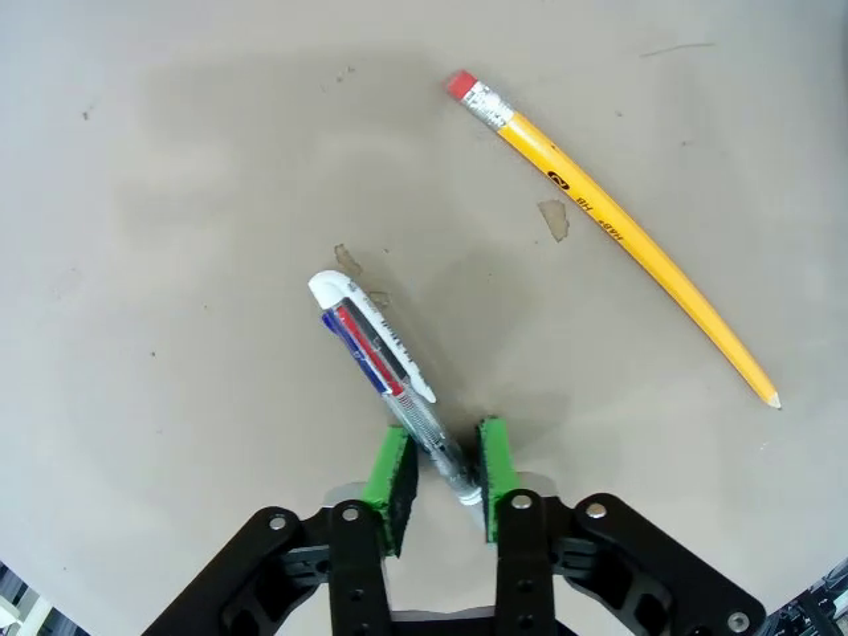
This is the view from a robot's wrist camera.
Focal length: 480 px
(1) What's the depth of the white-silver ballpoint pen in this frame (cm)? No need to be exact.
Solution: Roughly 13 cm.
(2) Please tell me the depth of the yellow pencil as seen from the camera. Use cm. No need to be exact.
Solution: Roughly 12 cm.
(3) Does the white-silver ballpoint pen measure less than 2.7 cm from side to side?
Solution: Yes.
